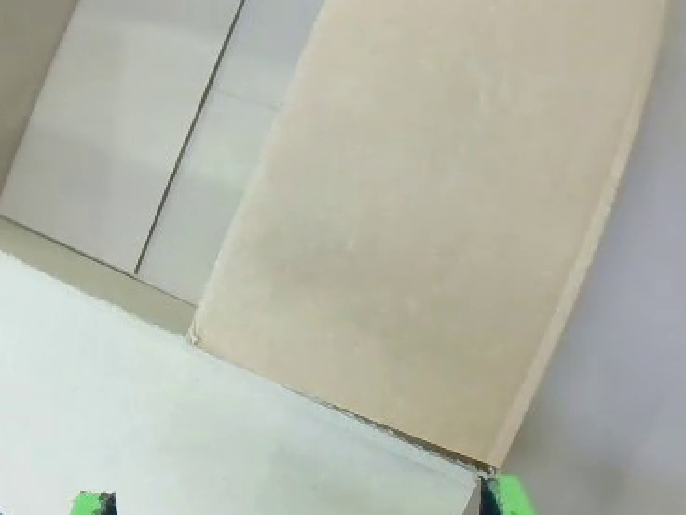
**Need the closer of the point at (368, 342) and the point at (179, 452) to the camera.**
point at (368, 342)

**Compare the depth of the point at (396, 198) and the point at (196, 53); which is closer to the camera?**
point at (396, 198)

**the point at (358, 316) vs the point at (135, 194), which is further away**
point at (135, 194)

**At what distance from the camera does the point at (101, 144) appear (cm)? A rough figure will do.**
40

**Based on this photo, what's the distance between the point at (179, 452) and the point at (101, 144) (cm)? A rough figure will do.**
22

